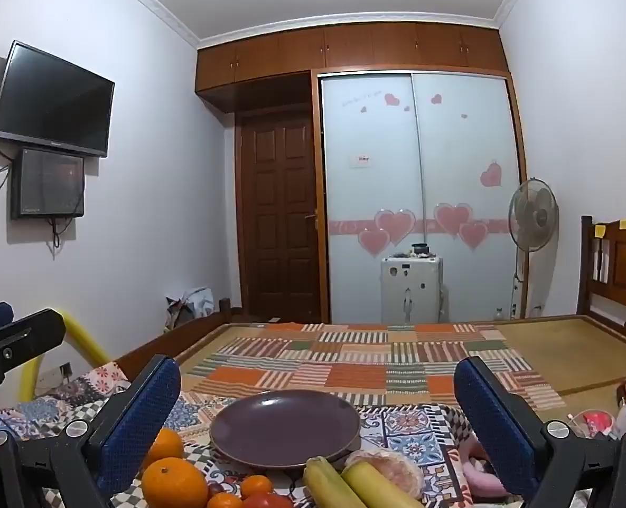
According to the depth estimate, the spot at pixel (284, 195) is 3.0 metres from the camera.
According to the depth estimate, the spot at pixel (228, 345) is 1.3 metres from the camera.
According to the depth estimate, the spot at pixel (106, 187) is 1.5 metres from the camera.
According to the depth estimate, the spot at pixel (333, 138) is 2.3 metres from the camera.
